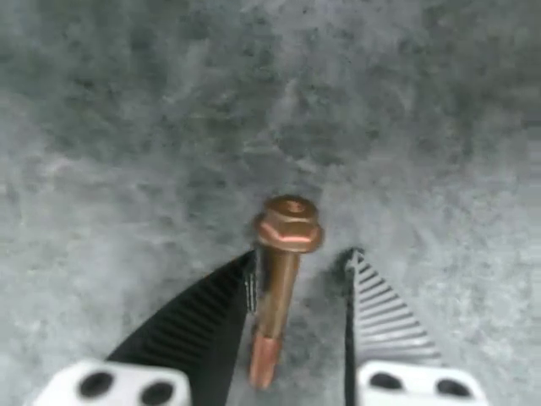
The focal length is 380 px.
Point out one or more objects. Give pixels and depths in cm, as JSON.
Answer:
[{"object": "grey carpet", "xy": [127, 127], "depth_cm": 11.5}, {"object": "copper hex-head bolt", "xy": [278, 295], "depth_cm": 12.1}]

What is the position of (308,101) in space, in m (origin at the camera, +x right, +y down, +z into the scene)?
(0.011, -0.029, 0.108)

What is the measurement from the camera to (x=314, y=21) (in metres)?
0.101

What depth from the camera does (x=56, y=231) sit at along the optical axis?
13.1 centimetres

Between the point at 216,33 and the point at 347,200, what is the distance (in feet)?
0.200

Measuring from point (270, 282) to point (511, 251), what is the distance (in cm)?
7.7

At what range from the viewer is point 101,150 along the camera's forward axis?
11.9 centimetres

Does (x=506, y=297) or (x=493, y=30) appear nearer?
(x=493, y=30)

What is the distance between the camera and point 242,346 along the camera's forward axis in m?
0.144

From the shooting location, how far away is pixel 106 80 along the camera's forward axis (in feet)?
0.364

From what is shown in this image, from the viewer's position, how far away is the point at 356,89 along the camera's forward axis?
0.347 ft

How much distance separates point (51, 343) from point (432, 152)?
0.157m

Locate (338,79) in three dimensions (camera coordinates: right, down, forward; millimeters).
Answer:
(19, -34, 105)

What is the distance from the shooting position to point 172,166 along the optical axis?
0.119 m

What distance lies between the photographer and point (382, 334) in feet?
0.292

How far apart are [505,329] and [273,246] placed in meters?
0.087

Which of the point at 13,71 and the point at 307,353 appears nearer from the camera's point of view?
the point at 13,71

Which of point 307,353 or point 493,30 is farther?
point 307,353
